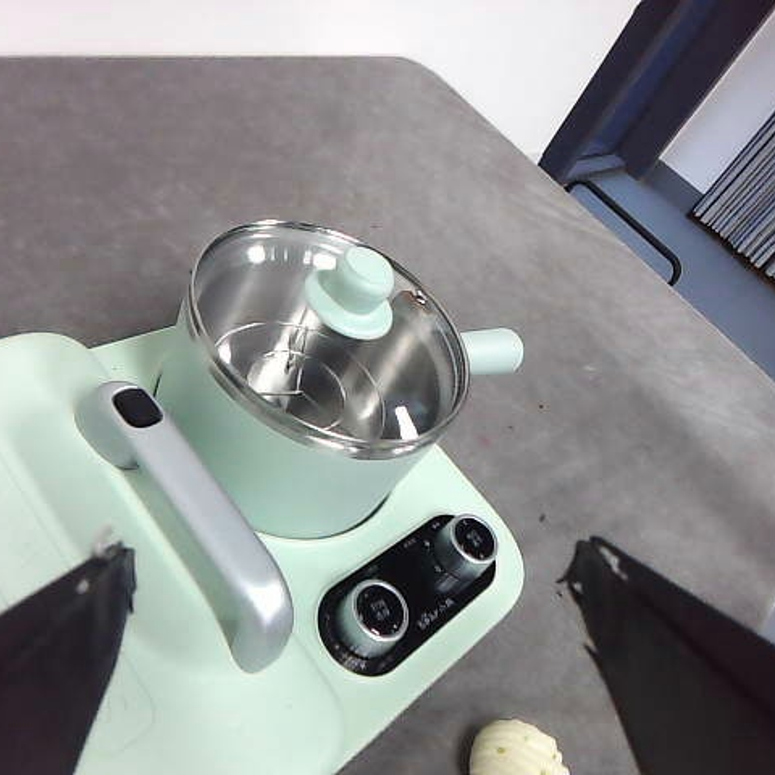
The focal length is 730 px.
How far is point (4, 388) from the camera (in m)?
0.35
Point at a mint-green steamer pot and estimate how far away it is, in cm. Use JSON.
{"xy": [370, 372], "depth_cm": 41.3}
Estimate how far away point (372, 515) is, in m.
0.43
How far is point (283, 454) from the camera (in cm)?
34.5
